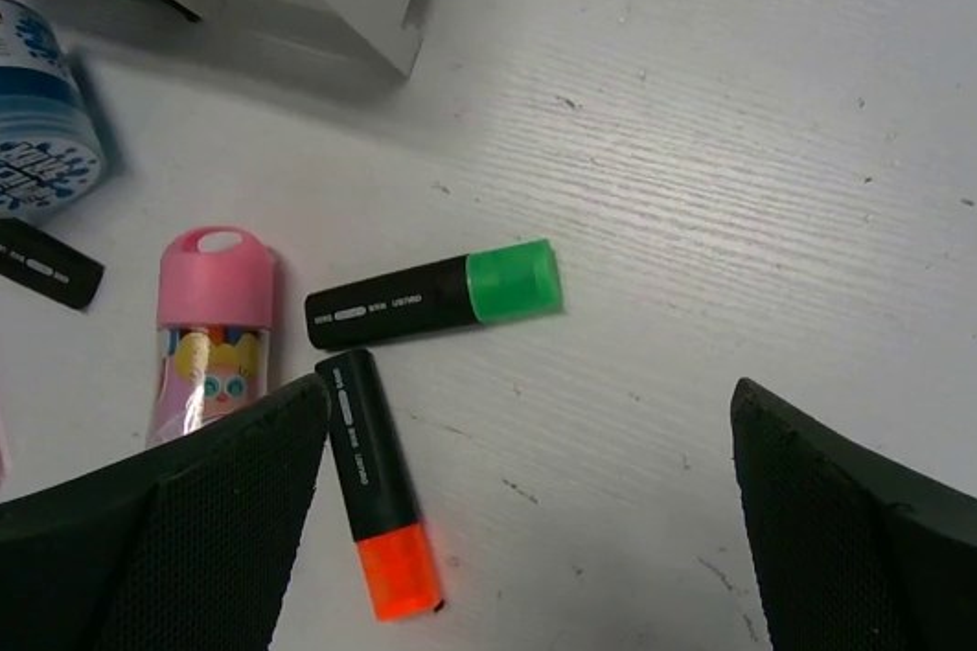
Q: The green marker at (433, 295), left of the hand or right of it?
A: Left
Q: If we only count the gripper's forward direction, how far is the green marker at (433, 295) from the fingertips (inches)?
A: 3.9 in
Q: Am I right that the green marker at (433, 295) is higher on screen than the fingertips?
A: Yes
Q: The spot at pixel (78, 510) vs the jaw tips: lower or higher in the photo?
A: Lower
